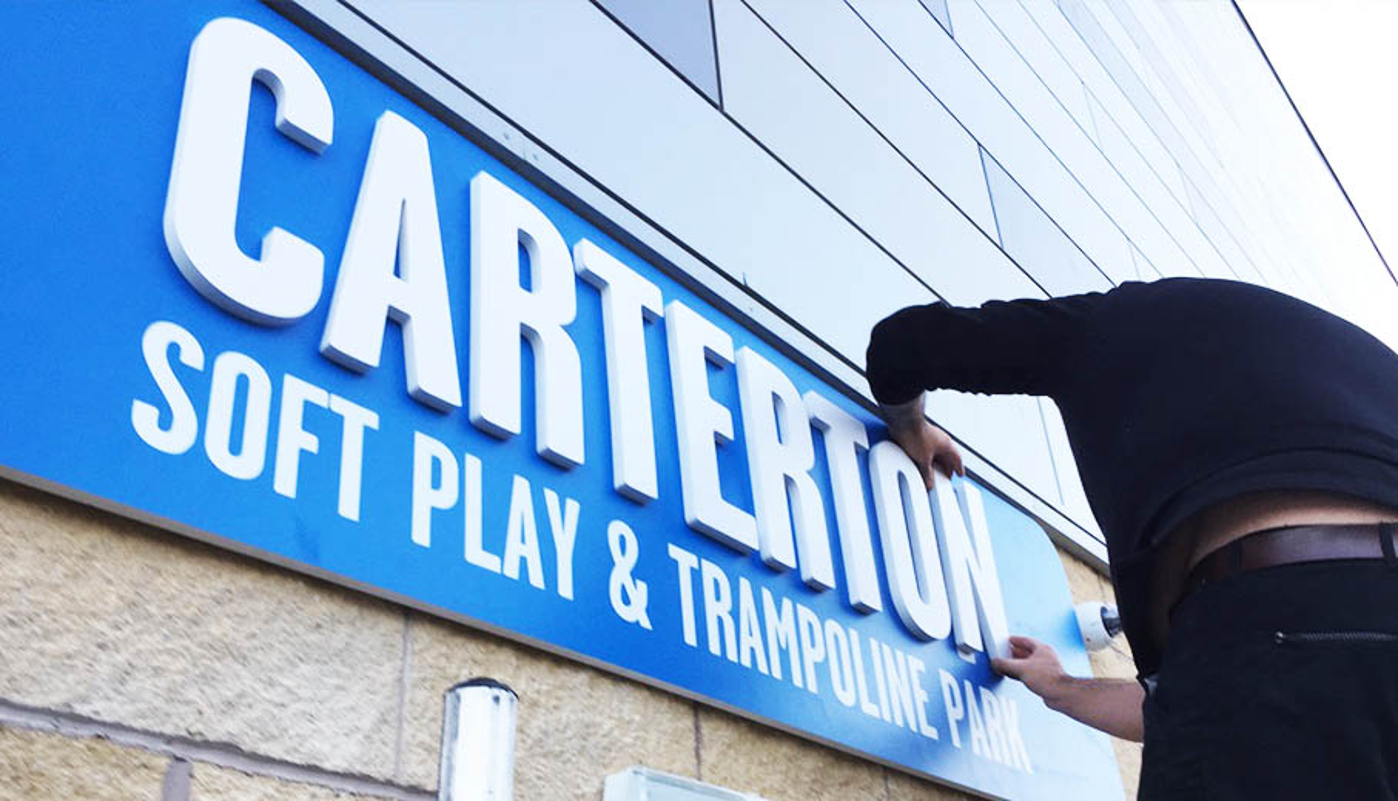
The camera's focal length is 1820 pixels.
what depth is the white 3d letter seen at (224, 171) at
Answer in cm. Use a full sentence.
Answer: The distance from the camera to the white 3d letter seen at (224, 171) is 257.7 cm.
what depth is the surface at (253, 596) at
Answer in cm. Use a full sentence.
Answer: The distance from the camera to the surface at (253, 596) is 244.9 cm.
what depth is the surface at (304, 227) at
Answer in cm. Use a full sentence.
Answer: The distance from the camera to the surface at (304, 227) is 265.4 cm.
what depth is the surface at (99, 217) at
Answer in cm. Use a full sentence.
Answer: The distance from the camera to the surface at (99, 217) is 242.9 cm.
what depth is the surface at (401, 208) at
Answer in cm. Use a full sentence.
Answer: The distance from the camera to the surface at (401, 208) is 279.7 cm.
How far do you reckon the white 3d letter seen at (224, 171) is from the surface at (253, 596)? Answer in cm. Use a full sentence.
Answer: The surface at (253, 596) lies at a distance from the white 3d letter seen at (224, 171) of about 60.7 cm.
